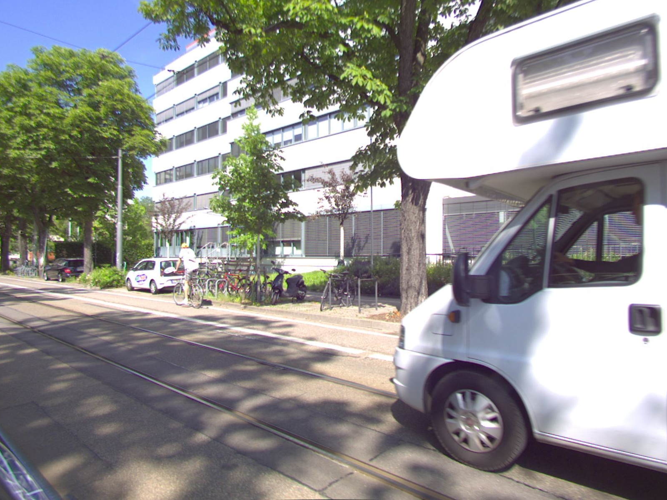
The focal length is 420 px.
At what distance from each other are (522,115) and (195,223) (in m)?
38.9

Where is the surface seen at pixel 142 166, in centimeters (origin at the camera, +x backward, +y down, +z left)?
(-2329, -457, 1076)

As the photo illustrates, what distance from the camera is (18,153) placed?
19.8 meters

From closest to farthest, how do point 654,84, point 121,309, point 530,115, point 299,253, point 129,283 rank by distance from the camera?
1. point 654,84
2. point 530,115
3. point 121,309
4. point 129,283
5. point 299,253

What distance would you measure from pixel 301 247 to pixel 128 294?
38.7 ft

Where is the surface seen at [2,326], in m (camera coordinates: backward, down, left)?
(-8.97, 1.61, 7.18)

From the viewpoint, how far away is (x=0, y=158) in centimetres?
2111

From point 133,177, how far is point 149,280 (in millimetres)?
11394

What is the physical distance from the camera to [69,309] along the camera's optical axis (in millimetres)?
11846

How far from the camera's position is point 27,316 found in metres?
10.4

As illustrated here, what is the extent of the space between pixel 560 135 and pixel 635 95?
1.26 feet

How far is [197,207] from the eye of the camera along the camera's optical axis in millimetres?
38705

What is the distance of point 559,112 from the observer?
8.02 ft

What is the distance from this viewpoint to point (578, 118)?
2.40 metres

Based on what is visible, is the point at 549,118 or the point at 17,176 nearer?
the point at 549,118

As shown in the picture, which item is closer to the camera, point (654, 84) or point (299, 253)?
point (654, 84)

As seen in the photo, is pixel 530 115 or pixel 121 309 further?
pixel 121 309

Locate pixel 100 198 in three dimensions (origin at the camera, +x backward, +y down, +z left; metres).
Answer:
(-22.10, -2.70, 12.49)

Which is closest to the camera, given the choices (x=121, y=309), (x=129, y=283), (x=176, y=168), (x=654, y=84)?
(x=654, y=84)

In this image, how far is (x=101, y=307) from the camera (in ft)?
41.4

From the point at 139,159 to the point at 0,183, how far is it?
43.9ft

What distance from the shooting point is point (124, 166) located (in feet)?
74.1

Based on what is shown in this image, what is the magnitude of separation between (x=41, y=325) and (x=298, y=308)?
631 cm
